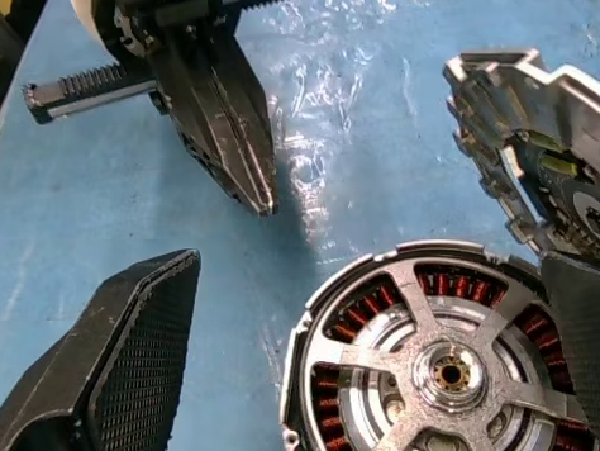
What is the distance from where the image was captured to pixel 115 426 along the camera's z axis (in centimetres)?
6.5

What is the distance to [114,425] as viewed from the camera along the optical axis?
64 millimetres

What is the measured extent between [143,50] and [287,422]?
13.9cm

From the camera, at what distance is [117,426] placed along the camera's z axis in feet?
0.213

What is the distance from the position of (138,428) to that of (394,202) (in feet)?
0.532

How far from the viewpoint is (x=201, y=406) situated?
177 millimetres

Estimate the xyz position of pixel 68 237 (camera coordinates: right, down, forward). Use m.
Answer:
(-0.107, 0.006, 0.233)

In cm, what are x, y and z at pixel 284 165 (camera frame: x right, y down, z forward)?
(-0.7, -2.8, 23.7)

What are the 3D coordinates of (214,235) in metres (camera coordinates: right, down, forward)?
(-0.037, 0.004, 0.219)

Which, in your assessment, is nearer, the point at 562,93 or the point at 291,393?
the point at 562,93

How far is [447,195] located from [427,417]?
11.0 cm

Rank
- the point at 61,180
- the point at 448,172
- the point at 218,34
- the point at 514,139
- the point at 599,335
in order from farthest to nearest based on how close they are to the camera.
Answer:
the point at 61,180, the point at 448,172, the point at 218,34, the point at 514,139, the point at 599,335

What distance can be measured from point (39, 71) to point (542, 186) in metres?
0.312

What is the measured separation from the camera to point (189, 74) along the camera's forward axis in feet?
0.572

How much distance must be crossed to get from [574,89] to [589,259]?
2.9cm

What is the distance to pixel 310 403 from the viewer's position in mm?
134

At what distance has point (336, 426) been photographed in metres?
0.134

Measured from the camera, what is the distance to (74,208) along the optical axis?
0.243 metres

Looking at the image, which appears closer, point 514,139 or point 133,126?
point 514,139

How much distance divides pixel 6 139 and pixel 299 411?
240mm

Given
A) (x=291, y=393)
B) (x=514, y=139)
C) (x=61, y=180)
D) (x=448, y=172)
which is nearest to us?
(x=514, y=139)

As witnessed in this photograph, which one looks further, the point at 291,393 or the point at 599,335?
the point at 291,393

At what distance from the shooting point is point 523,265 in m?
0.146
